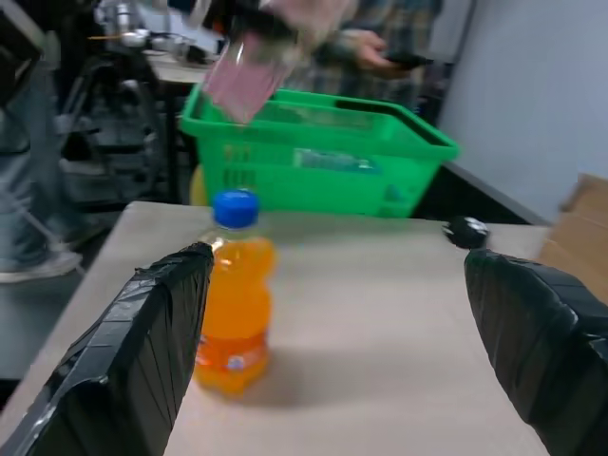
What is the depth value of the person located at <379, 37>?
=> About 89cm.
What's the camera's distance to the point at <122, 244>?
=> About 44cm.
The point at <122, 244> is how far from the point at <472, 258>?
=> About 42cm.
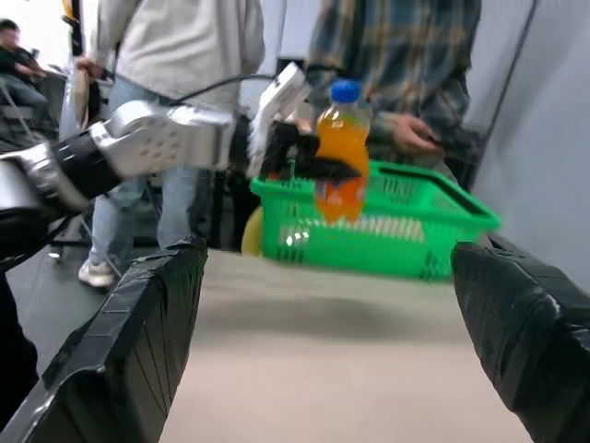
What is the depth value of the point at <430, 162>?
=> About 90cm.
What's the camera's distance to the orange-drink bottle located at <341, 152>?
=> About 40cm.
The green basket located at <406, 227> is how far from the orange-drink bottle located at <341, 152>?
=> About 24cm.
